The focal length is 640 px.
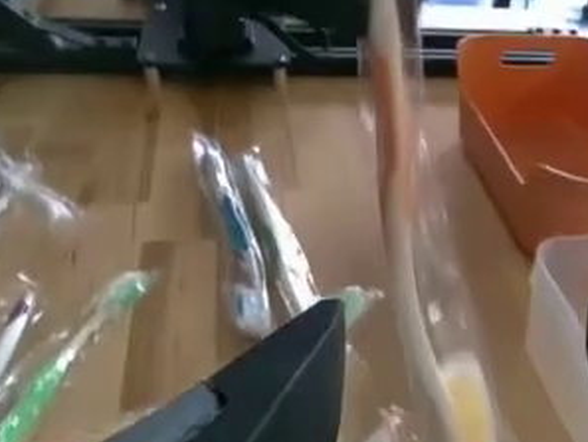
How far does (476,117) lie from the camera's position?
17.77 inches

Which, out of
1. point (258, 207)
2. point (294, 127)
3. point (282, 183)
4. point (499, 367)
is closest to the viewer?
point (499, 367)

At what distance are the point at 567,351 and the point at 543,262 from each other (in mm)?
51

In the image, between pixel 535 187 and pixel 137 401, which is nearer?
pixel 137 401

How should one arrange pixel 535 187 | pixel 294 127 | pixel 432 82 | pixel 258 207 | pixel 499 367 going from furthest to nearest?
1. pixel 432 82
2. pixel 294 127
3. pixel 258 207
4. pixel 535 187
5. pixel 499 367

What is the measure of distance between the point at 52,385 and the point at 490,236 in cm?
26.5

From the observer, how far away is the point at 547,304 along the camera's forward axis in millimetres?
299

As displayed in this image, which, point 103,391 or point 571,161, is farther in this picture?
point 571,161

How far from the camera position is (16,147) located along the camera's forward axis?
483mm

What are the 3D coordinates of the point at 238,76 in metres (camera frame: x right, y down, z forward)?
(-0.045, -0.125, 0.575)

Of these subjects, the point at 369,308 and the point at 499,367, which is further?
the point at 369,308

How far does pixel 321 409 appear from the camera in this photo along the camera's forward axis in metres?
0.088

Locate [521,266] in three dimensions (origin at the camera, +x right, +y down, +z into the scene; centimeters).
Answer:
(14.5, 2.9, 39.4)

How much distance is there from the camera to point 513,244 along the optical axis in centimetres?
41.2

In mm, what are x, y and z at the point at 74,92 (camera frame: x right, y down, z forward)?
(-169, -102, 547)

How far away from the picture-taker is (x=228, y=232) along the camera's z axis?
16.11 inches

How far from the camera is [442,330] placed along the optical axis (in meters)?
0.355

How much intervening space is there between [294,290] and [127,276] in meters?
0.089

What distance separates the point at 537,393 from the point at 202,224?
0.226 meters

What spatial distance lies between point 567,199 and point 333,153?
0.633ft

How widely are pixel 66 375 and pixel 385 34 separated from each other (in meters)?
0.252

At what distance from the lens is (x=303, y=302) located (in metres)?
0.357

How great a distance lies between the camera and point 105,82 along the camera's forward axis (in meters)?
0.561
